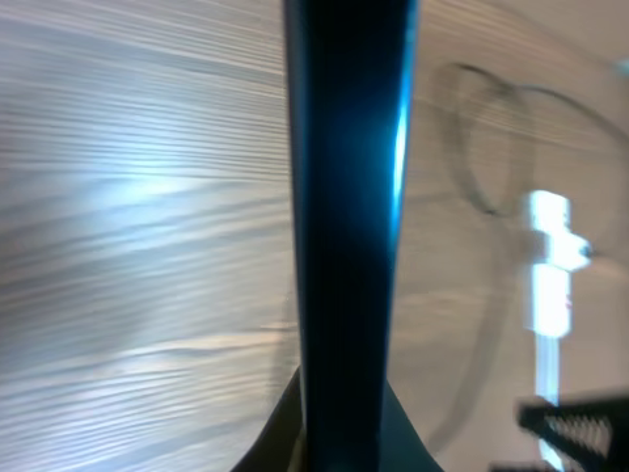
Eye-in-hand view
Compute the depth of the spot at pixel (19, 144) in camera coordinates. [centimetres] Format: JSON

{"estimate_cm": 27.0}

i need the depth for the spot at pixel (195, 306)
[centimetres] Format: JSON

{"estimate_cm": 33.0}

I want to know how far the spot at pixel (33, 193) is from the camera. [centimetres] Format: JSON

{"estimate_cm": 27.4}

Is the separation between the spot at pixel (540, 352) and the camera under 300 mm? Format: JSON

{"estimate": false}

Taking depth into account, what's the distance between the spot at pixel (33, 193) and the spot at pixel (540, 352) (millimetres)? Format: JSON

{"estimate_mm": 645}

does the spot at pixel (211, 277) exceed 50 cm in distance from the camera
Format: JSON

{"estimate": false}

